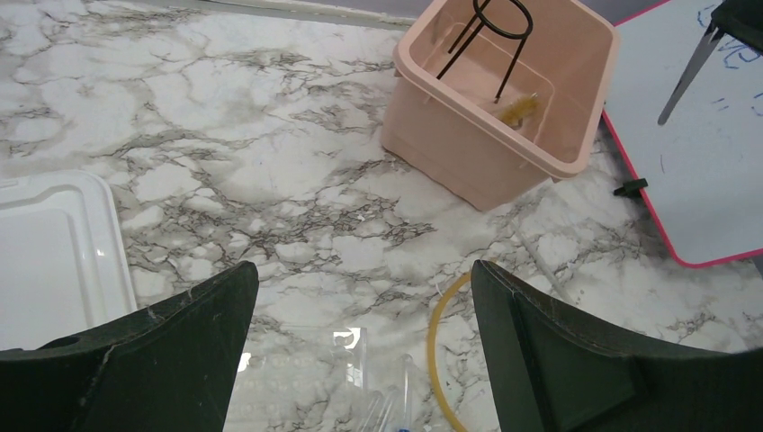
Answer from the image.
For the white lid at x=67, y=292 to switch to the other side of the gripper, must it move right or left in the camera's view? right
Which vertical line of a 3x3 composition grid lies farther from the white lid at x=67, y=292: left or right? right
